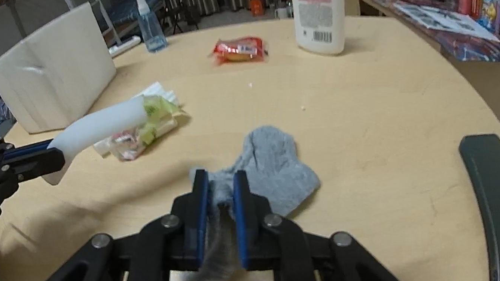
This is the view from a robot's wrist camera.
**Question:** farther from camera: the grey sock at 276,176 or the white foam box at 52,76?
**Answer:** the white foam box

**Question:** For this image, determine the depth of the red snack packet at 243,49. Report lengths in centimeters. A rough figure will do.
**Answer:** 33 cm

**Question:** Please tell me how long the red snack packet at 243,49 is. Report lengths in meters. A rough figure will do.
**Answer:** 0.08 m

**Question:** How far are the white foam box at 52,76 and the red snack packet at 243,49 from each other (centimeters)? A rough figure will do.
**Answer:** 28 cm

